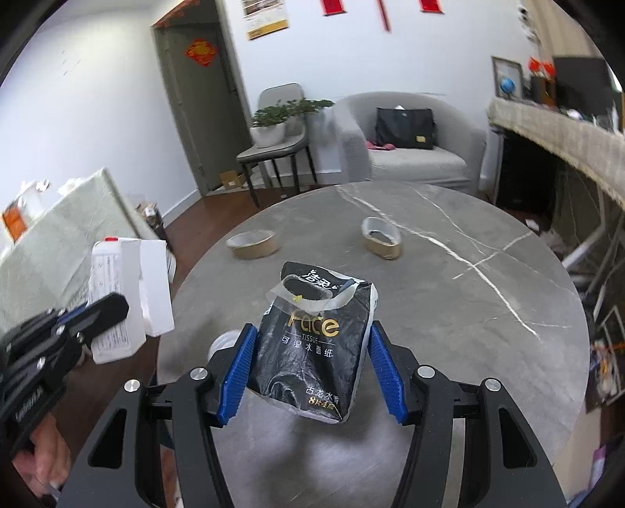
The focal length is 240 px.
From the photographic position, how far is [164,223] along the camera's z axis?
1871 mm

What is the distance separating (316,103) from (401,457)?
5.132 ft

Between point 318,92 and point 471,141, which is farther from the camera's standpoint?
point 318,92

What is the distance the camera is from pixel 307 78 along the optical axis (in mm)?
1264

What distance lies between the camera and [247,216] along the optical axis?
1.62 m

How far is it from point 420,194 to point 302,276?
0.30 m

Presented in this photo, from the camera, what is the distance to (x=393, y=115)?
1050 mm

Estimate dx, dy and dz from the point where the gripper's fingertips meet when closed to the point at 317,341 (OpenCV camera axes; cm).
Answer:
(0.2, -0.2, -2.6)

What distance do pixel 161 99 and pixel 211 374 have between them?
8.315 feet

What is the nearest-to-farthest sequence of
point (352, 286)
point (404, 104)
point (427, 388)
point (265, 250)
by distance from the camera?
point (427, 388) → point (352, 286) → point (265, 250) → point (404, 104)

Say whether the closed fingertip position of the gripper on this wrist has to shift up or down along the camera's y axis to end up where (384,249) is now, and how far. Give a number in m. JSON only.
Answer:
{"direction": "up", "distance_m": 0.051}

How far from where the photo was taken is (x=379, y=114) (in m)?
1.09

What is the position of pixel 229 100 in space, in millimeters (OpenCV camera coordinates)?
(-914, -1819, 2111)

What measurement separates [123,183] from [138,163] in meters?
0.23

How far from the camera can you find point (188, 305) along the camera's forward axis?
247mm

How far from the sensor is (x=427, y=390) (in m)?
0.07

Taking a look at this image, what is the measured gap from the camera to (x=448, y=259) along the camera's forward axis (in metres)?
0.23

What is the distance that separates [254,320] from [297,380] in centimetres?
12.9

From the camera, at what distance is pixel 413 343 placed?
0.540ft

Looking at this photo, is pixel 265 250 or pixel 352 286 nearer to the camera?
pixel 352 286

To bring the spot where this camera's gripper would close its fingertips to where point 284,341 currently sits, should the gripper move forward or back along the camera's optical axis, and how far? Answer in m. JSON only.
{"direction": "back", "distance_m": 0.023}

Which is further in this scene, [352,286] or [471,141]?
[471,141]

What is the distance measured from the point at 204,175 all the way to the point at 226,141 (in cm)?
46.4

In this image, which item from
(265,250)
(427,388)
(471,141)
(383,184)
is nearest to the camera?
(427,388)

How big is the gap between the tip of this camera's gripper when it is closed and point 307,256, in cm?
15.5

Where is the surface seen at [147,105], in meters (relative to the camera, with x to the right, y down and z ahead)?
(-1.466, -1.403, 1.401)

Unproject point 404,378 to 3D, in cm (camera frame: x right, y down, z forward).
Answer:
(3.3, 4.1, 7.3)
